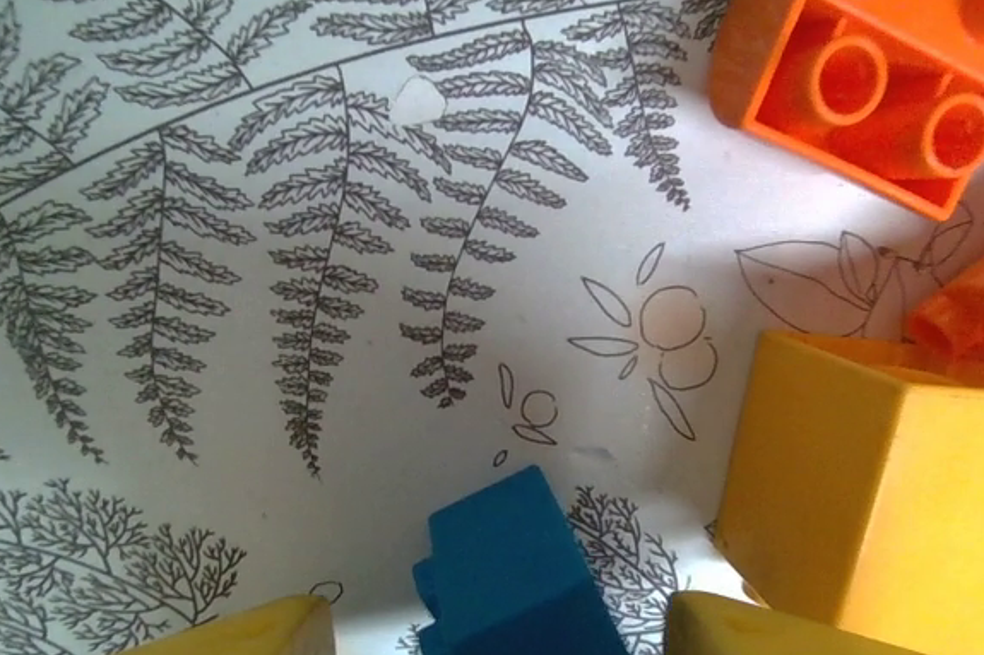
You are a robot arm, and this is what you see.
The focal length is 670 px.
Toward which side of the photo does the yellow-orange container at (875, 510) have to be moved to sit in line with the gripper?

left

Which horizontal direction in the frame leads the blue lego at (524, 635) to the yellow-orange container at (875, 510)?

right

If the yellow-orange container at (875, 510) is your reference, is the blue lego at (524, 635) up or down in this image?

down

